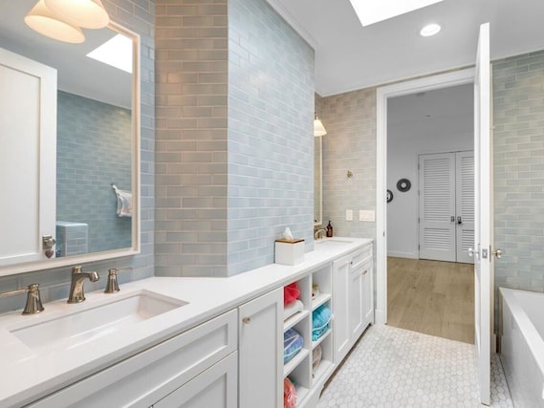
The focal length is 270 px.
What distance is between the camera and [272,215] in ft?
5.79

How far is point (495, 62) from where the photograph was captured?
230 centimetres

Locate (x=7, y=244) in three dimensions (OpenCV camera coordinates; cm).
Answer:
(-93, 14, 101)

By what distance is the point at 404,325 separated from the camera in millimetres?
2723

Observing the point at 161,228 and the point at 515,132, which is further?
the point at 515,132

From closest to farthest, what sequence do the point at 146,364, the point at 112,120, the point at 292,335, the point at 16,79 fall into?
the point at 146,364 → the point at 16,79 → the point at 112,120 → the point at 292,335

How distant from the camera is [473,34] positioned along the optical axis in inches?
79.5

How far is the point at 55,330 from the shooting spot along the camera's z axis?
100 cm

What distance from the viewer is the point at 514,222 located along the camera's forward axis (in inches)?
88.7

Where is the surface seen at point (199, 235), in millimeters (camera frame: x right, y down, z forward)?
(-378, 166, 1458)

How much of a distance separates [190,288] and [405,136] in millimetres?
5726

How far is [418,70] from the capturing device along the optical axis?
101 inches

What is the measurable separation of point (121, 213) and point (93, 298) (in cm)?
38

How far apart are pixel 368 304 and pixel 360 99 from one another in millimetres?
2090

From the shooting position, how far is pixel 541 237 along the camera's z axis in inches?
85.0

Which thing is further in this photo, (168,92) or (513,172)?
(513,172)

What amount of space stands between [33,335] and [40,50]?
1046mm

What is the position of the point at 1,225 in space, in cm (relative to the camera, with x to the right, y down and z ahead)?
(-94, 8, 100)

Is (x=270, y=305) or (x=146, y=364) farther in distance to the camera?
(x=270, y=305)

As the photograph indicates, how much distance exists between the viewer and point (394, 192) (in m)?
5.85

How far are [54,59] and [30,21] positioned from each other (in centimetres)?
13

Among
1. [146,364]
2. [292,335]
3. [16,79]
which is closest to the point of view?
[146,364]

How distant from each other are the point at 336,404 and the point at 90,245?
66.2 inches
